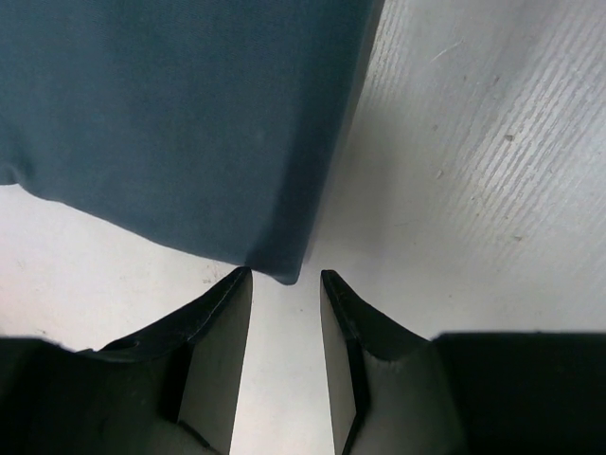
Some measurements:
nearer the camera? the spot at pixel 412,323 or the spot at pixel 317,14
The spot at pixel 317,14
Estimate the distance between the camera and the spot at pixel 450,267.
15.6 cm
Using depth, how far is the spot at pixel 412,323 from the spot at pixel 450,267?
3.4 cm
Give me the depth of the spot at pixel 312,320.
19.0 cm
Checking: how far is the spot at pixel 228,39 from my camera right now?
12.6 cm
Say the depth of the spot at pixel 595,191.
12.7 cm
What's the distance between the spot at pixel 595,191 and the spot at pixel 194,107?
14.7 cm
